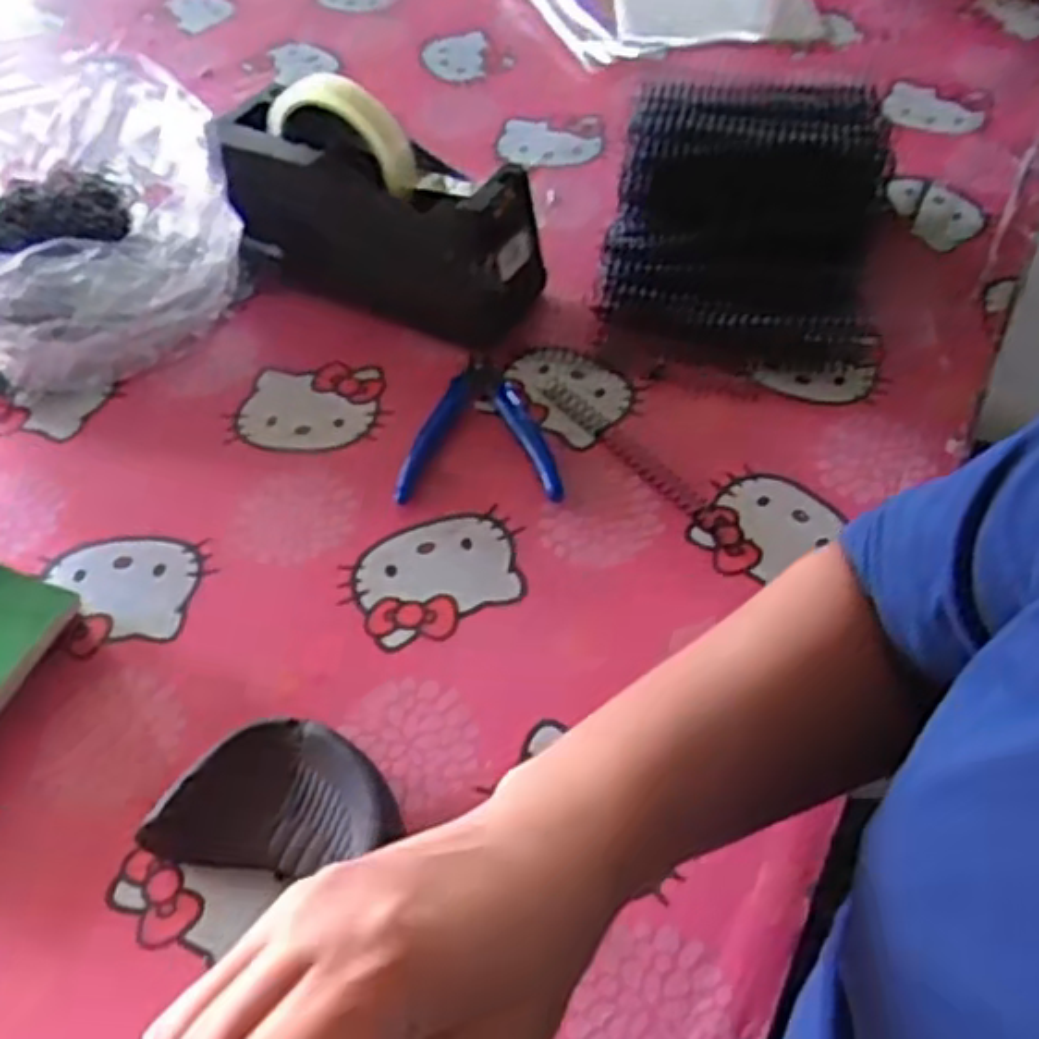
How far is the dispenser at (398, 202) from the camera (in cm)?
66.3
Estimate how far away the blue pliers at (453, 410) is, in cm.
61.1
